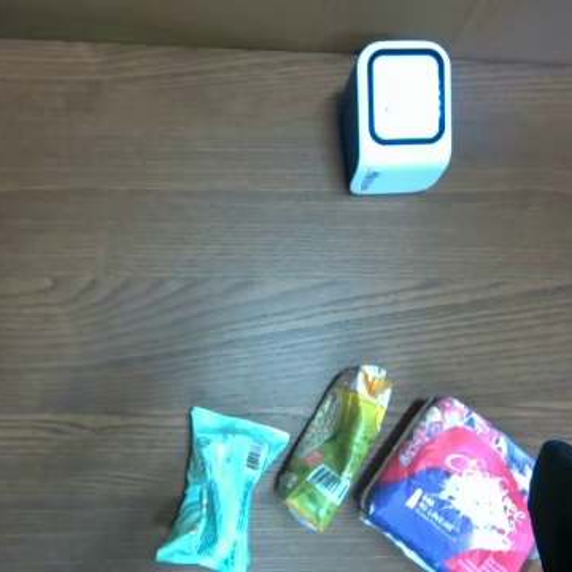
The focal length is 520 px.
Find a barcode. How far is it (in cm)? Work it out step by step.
Position in the image: (323, 477)
Edge pixels: (312, 472), (346, 494)
Apparent size = √((346 − 312)² + (494 − 472)²) = 40 px
Real size ≈ 3.0 cm
Depth = focal length × real size ÷ apparent size = 520 × 3.0 ÷ 40 = 39.0 cm
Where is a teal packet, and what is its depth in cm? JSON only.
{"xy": [239, 445], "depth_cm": 43.3}
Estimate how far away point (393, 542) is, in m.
0.454
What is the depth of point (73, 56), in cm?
53.4
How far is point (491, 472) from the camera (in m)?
0.412
